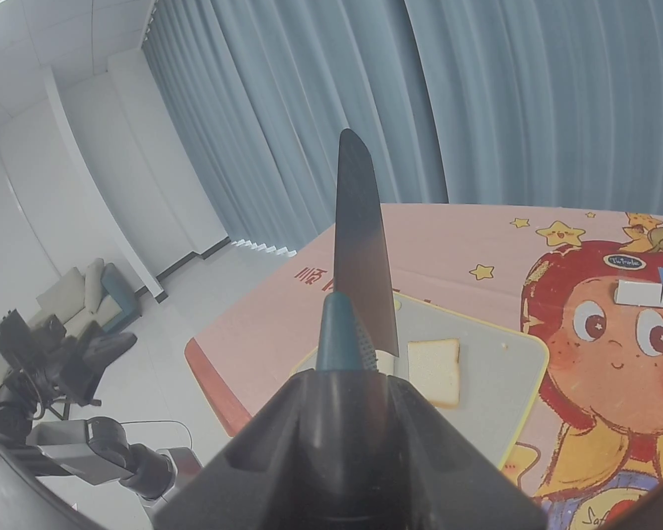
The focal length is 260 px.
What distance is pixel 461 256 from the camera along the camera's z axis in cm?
39.5

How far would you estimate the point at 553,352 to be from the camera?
209 millimetres

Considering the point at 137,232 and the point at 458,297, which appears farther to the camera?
the point at 137,232

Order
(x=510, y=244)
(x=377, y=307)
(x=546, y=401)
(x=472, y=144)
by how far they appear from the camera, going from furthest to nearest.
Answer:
(x=472, y=144) > (x=510, y=244) > (x=546, y=401) > (x=377, y=307)

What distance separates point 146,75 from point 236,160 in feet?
6.605

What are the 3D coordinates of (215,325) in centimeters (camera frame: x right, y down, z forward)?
(-23.1, 12.1, 49.2)

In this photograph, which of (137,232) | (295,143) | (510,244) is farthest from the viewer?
(137,232)

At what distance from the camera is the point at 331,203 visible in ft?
5.334

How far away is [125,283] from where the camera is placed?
2773 millimetres

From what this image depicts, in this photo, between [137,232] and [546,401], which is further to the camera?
[137,232]

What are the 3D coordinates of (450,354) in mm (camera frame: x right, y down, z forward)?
(125, 98, 253)

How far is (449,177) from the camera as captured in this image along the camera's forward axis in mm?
941

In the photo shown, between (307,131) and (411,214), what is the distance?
1088 mm

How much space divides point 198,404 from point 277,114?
1.840 metres

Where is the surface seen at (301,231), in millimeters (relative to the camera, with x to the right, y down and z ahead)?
(-246, -271, 2083)

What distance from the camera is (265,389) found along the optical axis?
1.062ft

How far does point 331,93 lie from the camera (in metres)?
1.126

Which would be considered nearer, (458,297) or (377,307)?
(377,307)

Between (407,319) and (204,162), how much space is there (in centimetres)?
299.0

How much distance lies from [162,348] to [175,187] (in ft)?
6.581

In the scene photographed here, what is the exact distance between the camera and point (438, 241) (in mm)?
453

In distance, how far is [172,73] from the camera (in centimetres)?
199.2

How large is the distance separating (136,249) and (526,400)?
3878 mm
